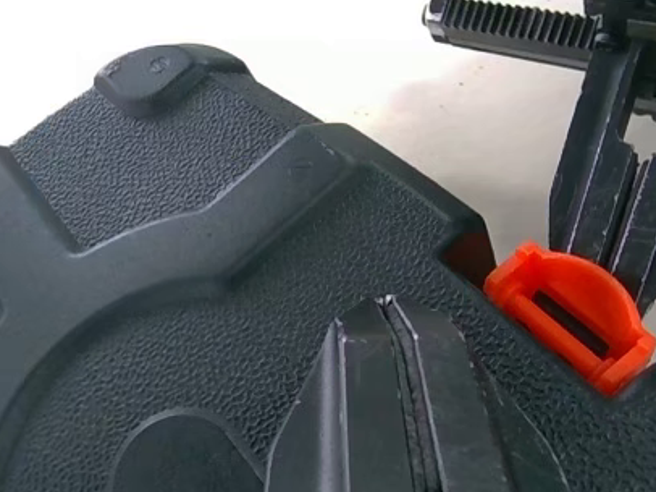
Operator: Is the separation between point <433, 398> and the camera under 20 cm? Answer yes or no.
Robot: yes
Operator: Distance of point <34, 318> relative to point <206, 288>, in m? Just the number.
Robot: 0.036
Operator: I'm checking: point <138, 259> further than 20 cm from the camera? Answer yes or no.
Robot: no
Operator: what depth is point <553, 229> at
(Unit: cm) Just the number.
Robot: 12.8
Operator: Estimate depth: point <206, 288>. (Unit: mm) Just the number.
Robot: 121
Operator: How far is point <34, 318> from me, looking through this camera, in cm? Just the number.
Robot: 12.6
